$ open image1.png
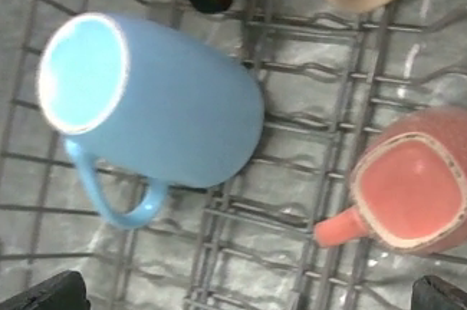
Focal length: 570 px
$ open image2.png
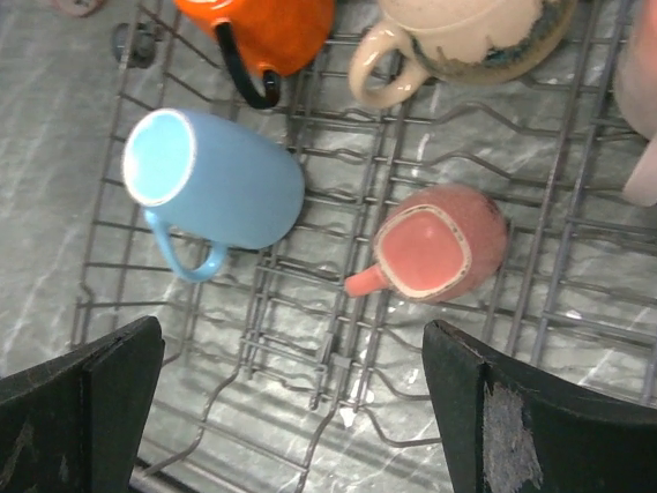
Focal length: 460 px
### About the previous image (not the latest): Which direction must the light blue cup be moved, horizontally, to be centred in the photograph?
right

